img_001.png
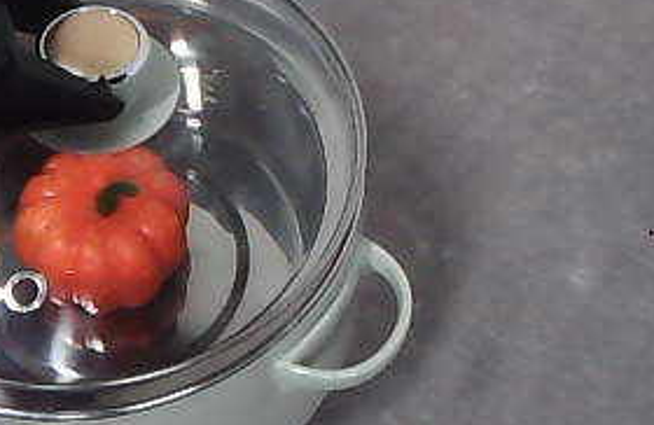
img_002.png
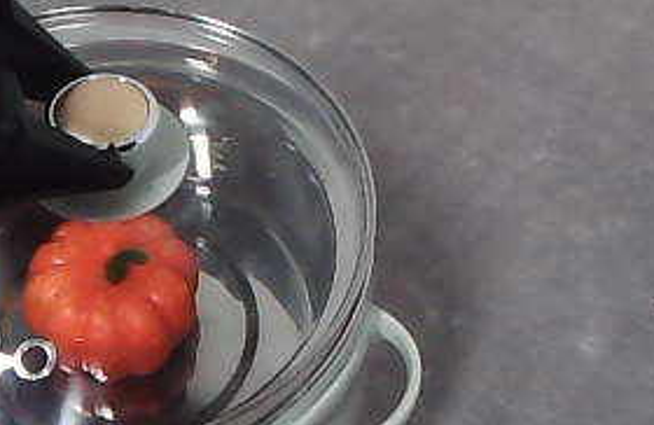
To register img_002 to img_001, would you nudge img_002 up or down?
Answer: up
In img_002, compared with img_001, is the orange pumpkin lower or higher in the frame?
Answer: lower
